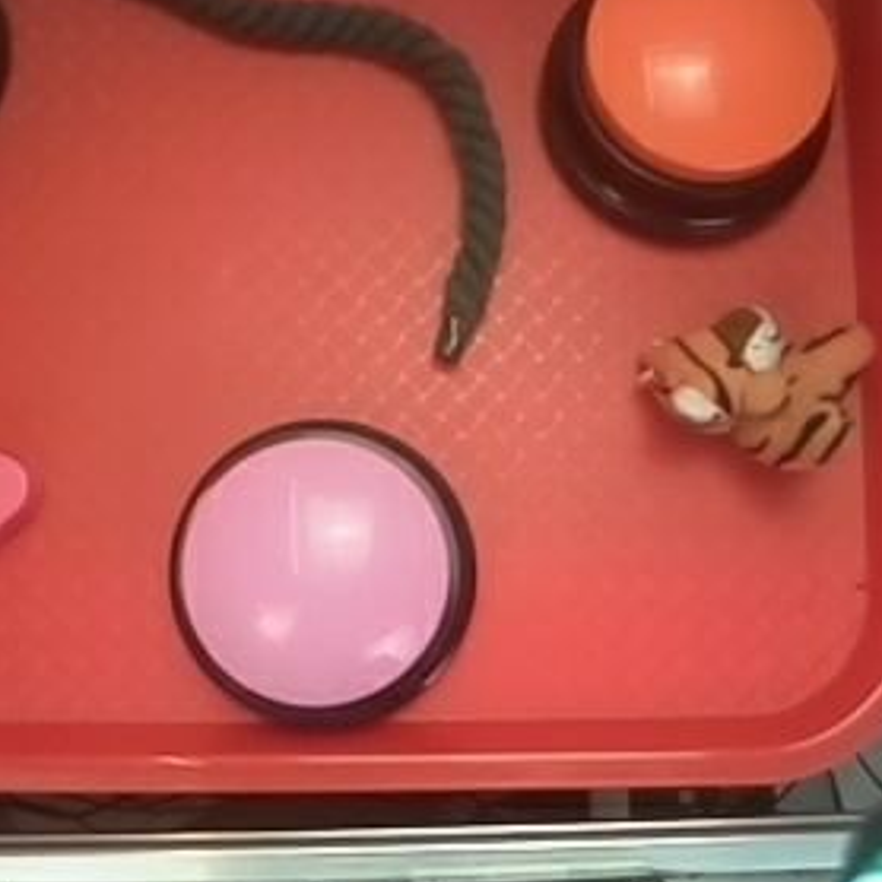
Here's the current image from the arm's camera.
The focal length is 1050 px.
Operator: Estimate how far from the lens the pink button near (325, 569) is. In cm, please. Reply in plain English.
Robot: The camera sees the pink button near (325, 569) at a depth of 26.7 cm.
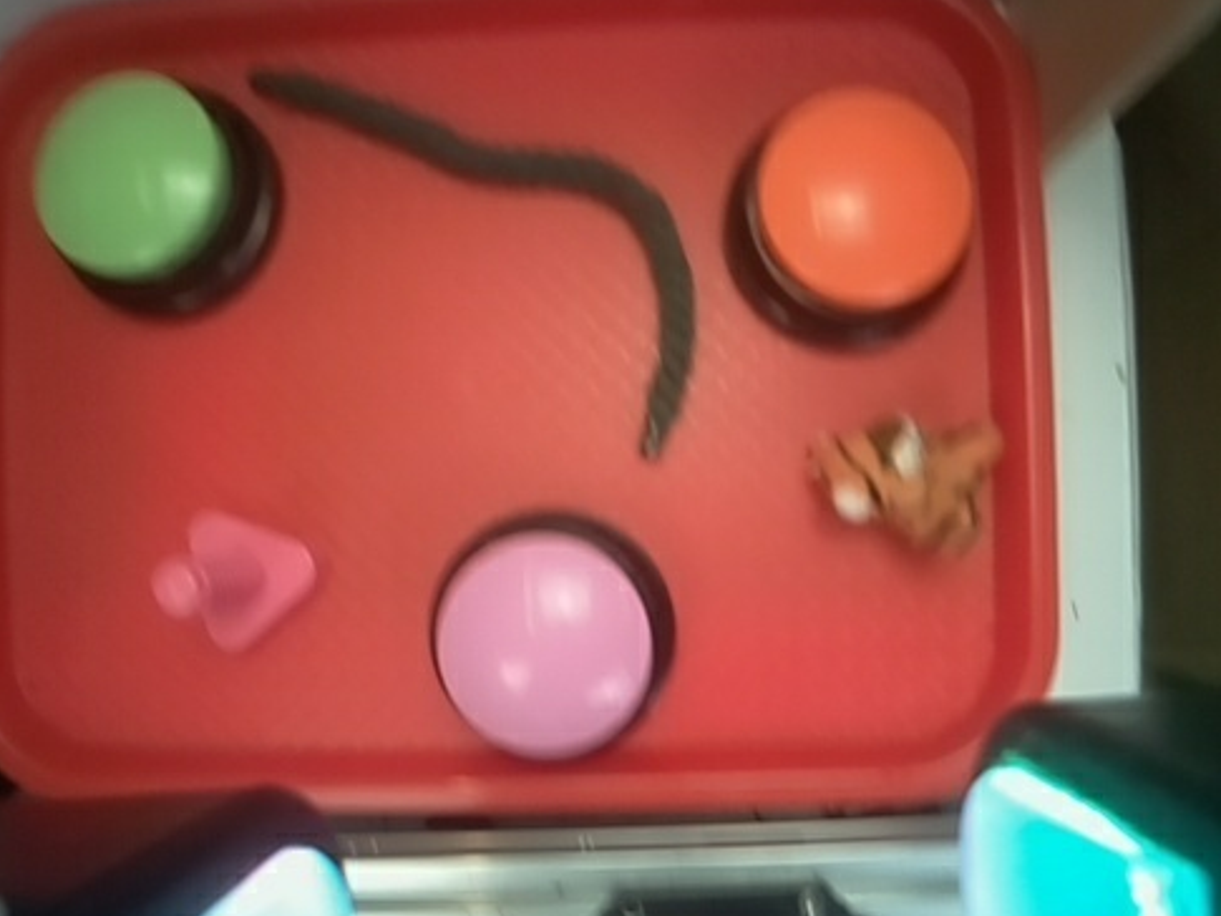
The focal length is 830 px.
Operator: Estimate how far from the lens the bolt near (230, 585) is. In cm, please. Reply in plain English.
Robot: The camera sees the bolt near (230, 585) at a depth of 27.2 cm.
